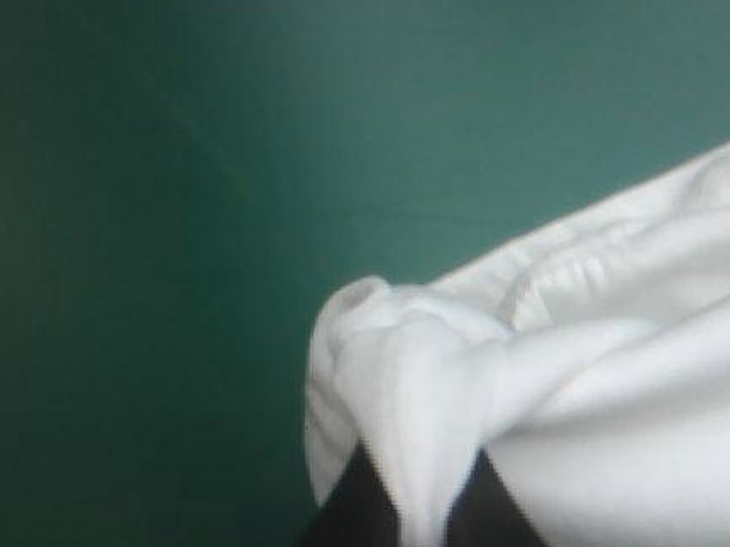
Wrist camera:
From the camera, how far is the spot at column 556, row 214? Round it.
Roughly 25 cm.
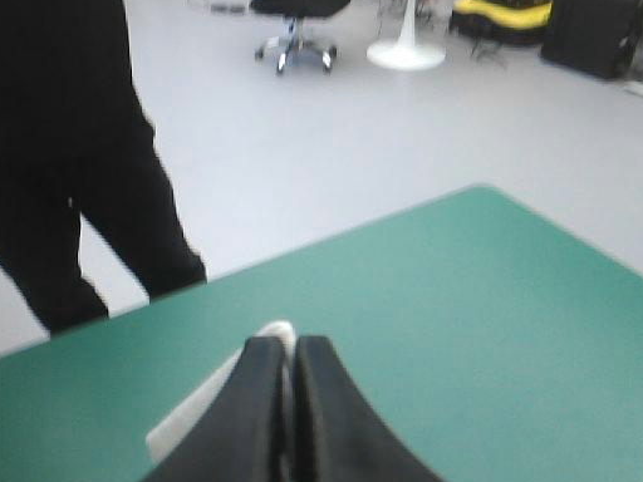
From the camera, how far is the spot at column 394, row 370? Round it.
Roughly 75 cm.
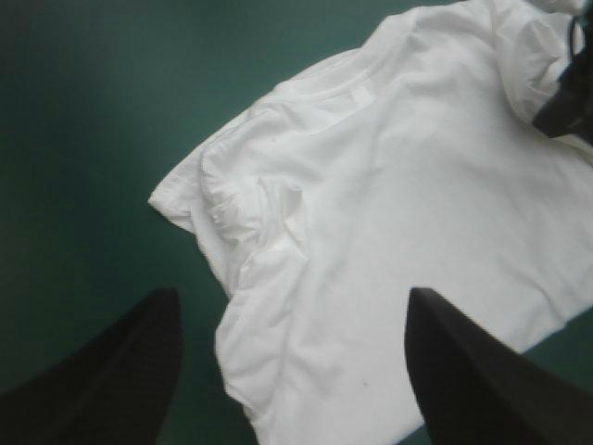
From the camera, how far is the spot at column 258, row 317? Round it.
Roughly 34 cm.
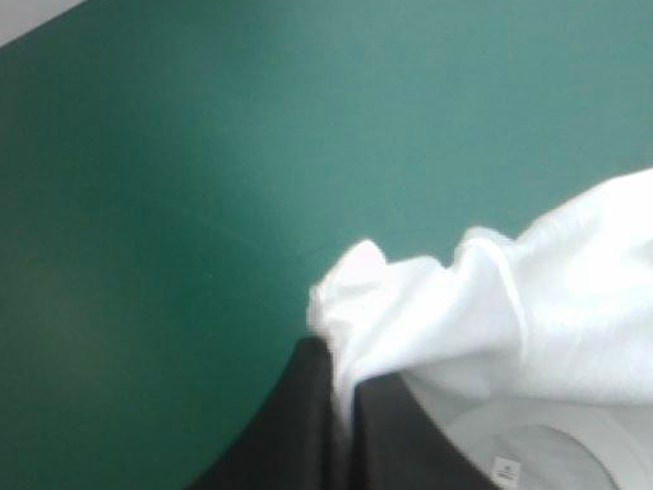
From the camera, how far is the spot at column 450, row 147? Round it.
Roughly 45 cm.
